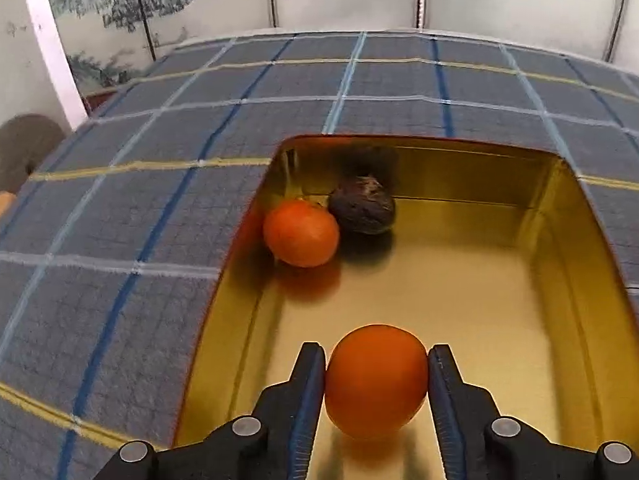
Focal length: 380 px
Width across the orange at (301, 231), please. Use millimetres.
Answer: I'd estimate 39 millimetres.
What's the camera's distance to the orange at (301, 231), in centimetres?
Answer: 18.5 centimetres, roughly.
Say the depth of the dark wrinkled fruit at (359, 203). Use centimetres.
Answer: 20.8 centimetres.
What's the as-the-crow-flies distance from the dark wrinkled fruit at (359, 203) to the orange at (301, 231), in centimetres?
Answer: roughly 3.9 centimetres
